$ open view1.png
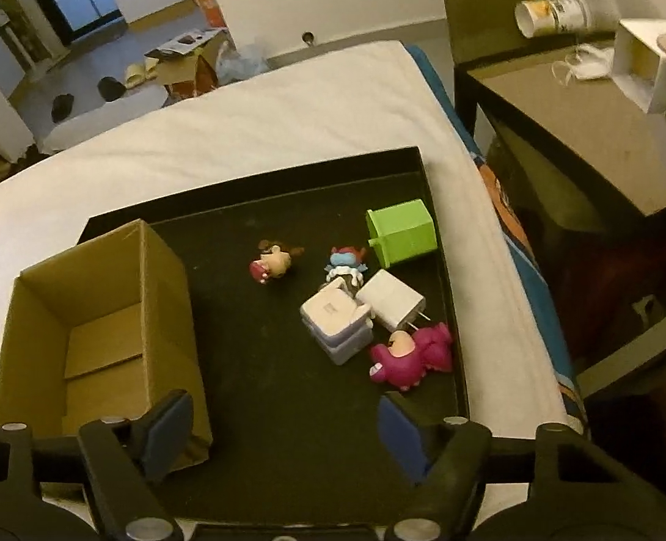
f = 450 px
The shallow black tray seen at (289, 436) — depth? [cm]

33.2 centimeters

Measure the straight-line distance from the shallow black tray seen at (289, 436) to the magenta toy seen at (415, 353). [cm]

11.4 centimeters

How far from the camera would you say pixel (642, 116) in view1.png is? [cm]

47.3 centimeters

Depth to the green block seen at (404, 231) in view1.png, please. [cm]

36.9 centimeters

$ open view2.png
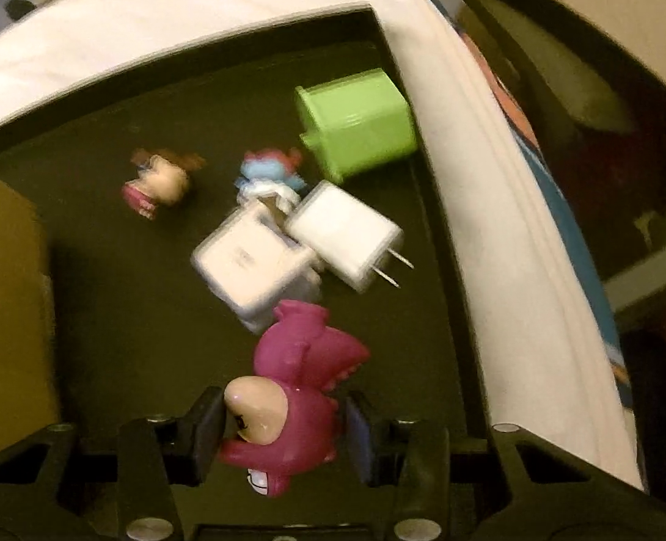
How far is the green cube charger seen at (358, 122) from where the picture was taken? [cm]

21.8 centimeters

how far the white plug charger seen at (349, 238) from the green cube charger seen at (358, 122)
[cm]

5.8 centimeters

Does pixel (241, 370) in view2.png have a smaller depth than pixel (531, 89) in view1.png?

yes

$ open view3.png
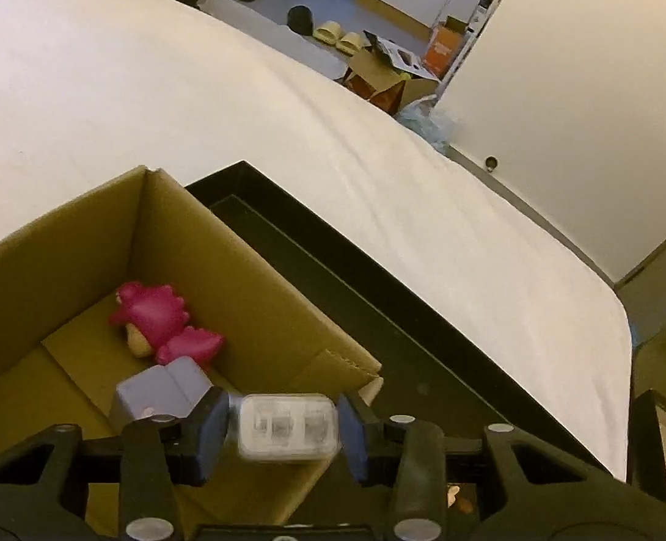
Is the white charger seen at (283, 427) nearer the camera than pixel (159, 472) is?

no

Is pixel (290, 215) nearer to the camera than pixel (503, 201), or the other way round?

pixel (290, 215)

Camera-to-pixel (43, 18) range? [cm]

42.9 centimeters

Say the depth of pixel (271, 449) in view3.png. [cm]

12.2 centimeters

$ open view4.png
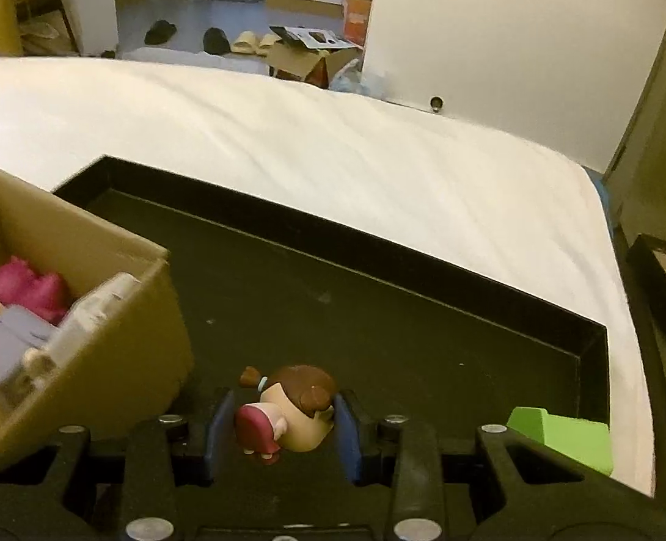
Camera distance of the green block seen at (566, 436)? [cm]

19.3 centimeters

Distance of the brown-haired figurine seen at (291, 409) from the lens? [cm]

13.1 centimeters

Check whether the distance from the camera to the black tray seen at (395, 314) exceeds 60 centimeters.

no

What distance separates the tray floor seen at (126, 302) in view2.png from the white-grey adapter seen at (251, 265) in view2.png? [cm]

10.0 centimeters

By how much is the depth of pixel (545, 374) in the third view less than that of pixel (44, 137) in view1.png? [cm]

140.7 centimeters

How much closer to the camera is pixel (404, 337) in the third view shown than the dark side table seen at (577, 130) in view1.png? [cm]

13.6 centimeters

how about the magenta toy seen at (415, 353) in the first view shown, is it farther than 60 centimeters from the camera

no

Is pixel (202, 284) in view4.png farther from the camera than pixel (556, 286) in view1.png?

no

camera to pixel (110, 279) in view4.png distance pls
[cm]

20.0 centimeters

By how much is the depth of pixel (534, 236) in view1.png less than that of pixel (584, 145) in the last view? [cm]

87.2 centimeters

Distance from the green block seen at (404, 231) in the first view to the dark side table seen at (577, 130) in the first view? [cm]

30.2 centimeters

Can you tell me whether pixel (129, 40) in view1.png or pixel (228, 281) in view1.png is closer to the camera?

pixel (228, 281) in view1.png

